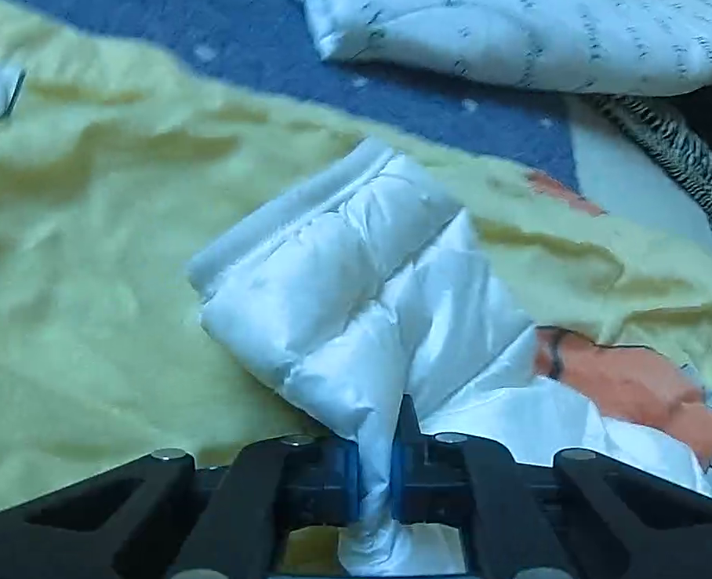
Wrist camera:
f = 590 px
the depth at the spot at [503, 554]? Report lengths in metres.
0.064 m
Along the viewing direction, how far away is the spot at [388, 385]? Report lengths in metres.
0.119 m
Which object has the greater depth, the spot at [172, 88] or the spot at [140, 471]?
the spot at [172, 88]
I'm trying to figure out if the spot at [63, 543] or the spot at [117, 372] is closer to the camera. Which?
the spot at [63, 543]
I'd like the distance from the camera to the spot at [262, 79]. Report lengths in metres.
0.235 m
